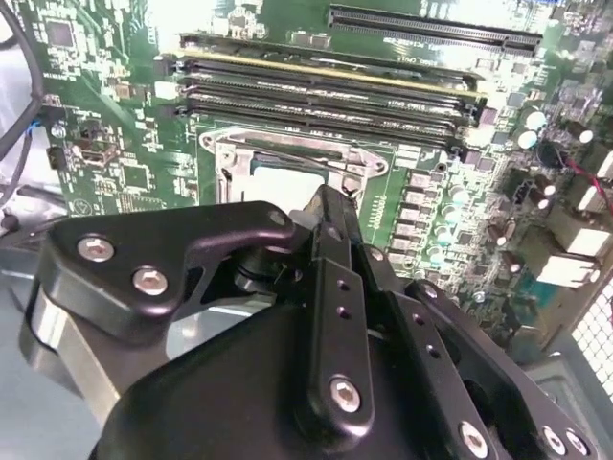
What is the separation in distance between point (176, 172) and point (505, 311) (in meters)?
0.225

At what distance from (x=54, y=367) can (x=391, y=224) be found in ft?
0.600

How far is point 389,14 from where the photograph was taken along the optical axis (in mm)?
160

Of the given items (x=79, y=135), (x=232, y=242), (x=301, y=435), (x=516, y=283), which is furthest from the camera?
(x=516, y=283)

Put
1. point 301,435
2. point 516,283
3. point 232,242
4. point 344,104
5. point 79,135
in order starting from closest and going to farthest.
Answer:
point 301,435 → point 232,242 → point 344,104 → point 79,135 → point 516,283

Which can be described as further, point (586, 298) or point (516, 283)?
point (516, 283)

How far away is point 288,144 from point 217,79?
48 mm

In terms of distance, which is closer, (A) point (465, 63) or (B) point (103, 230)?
(B) point (103, 230)

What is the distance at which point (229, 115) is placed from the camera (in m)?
0.197

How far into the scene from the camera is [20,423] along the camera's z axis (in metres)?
0.194

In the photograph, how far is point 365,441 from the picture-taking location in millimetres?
64

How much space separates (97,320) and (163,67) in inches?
5.57

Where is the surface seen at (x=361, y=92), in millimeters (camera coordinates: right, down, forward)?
(27, -66, 184)

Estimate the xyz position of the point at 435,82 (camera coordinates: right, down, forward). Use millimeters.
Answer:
(54, -61, 157)

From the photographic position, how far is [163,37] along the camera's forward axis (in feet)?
0.546

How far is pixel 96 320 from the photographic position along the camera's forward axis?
0.067 meters

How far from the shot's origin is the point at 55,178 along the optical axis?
0.250 metres

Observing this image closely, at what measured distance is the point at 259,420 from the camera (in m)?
0.060

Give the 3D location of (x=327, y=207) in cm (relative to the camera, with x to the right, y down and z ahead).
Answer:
(0.8, -0.8, 13.9)

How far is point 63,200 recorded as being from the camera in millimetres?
263

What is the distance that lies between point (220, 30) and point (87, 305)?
155 mm

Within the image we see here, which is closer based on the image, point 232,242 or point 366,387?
point 366,387

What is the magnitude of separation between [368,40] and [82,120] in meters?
0.161
